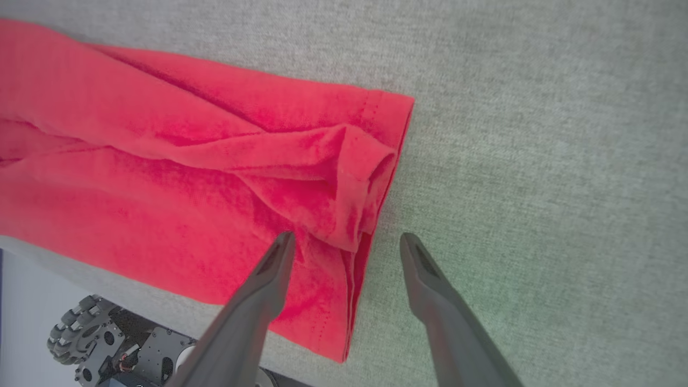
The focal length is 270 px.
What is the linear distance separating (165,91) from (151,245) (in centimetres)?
8.3

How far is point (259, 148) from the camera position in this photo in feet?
0.363

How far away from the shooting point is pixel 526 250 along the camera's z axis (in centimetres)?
10.4

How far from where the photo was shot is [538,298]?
10.4cm

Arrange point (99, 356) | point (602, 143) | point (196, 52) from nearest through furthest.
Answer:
point (602, 143) → point (196, 52) → point (99, 356)

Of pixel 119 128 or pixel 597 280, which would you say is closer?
pixel 597 280

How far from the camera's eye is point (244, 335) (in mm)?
67

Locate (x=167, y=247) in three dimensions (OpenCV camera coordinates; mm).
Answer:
(-95, 30, 143)

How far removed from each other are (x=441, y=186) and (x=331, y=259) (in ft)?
0.182

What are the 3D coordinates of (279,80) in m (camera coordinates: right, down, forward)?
(-0.028, -0.049, 0.116)

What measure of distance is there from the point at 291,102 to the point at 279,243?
60 millimetres

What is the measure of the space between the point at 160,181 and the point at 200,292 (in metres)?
0.062

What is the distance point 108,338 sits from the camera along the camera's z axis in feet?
1.207

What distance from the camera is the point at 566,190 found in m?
0.099

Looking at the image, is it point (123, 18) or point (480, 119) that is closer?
point (480, 119)

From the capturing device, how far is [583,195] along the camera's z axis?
98 millimetres

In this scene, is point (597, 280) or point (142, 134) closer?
point (597, 280)

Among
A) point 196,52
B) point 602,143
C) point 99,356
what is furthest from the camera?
point 99,356

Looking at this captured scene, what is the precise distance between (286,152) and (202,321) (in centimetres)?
12.5

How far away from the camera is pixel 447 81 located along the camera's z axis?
10.5cm

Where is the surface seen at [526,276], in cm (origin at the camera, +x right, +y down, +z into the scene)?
(7.3, 3.3, 10.5)

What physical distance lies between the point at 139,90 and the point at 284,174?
88 millimetres

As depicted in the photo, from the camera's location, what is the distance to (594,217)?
0.098 meters
